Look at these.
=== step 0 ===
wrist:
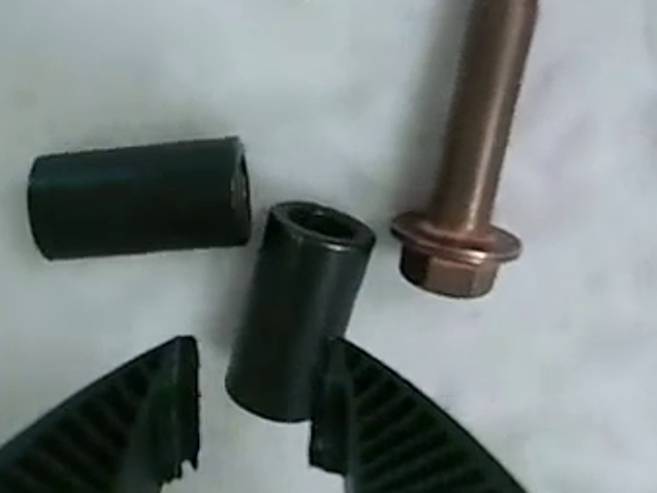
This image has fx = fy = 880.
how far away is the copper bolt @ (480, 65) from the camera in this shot 135 mm.
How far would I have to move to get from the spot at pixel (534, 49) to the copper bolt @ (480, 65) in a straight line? 12 mm.
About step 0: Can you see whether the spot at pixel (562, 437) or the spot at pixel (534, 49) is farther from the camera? The spot at pixel (562, 437).
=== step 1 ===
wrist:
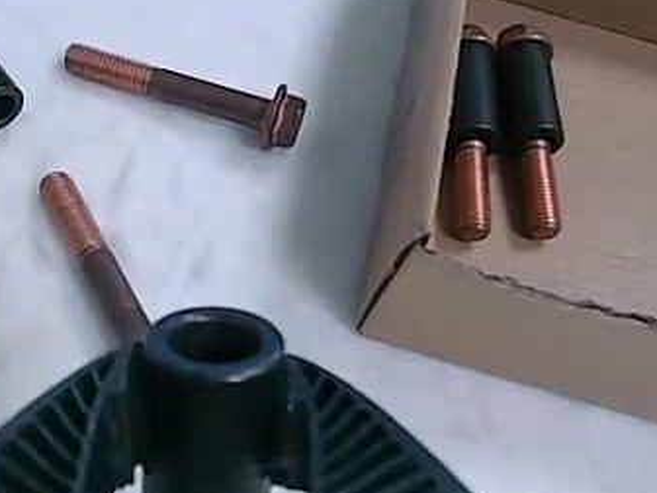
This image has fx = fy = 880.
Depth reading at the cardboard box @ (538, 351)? 229 mm.
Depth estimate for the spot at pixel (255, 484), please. 132 mm.
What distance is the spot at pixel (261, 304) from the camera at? 241 mm.
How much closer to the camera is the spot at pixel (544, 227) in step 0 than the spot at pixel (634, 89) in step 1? 166 mm.
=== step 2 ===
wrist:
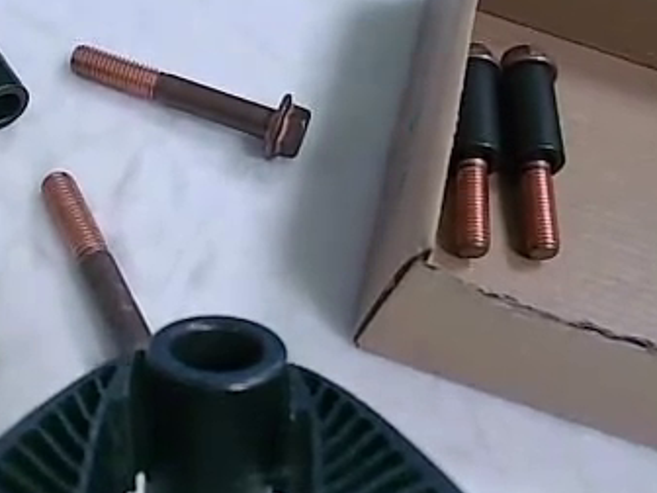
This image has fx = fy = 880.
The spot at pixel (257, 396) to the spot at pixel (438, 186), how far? 104 mm.
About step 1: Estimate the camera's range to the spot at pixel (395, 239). 221 mm.
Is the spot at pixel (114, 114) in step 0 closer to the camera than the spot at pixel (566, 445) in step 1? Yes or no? Yes.
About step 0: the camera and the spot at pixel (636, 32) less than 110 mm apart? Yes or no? No.
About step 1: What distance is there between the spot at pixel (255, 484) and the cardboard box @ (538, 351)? 117 mm.
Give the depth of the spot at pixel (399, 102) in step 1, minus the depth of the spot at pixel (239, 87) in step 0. 135 mm.
